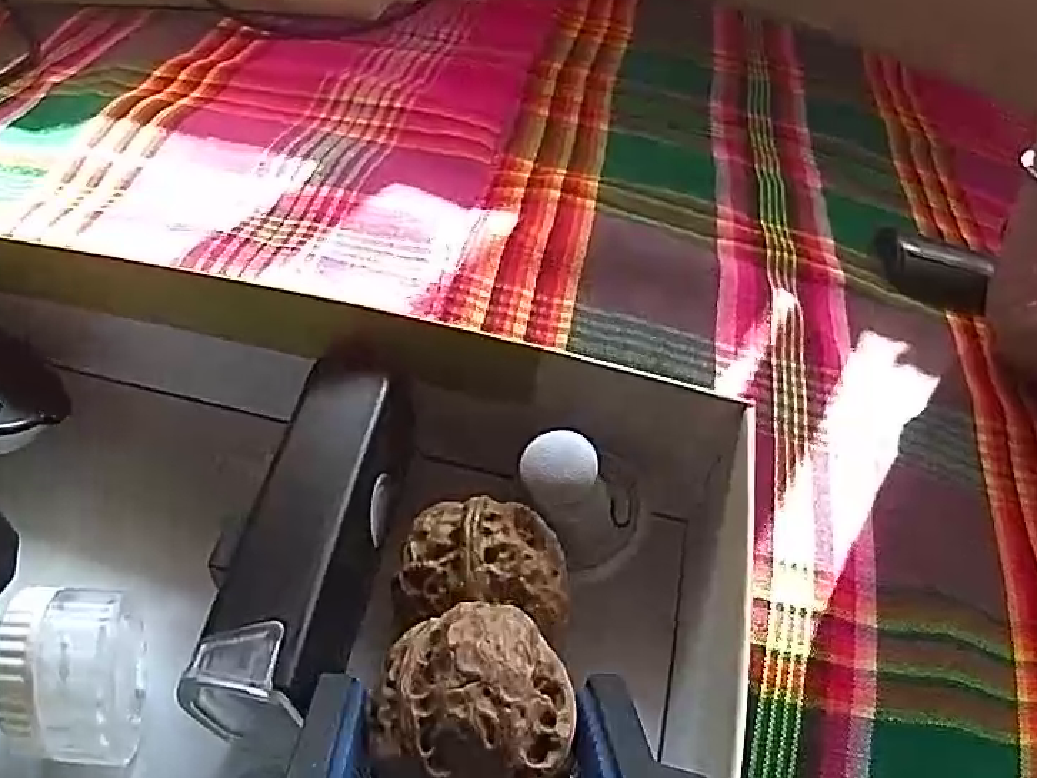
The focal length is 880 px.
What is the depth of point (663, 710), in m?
0.144
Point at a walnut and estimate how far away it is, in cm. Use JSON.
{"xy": [479, 713], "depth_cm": 10.4}
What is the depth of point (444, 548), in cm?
13.5
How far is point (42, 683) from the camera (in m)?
0.111
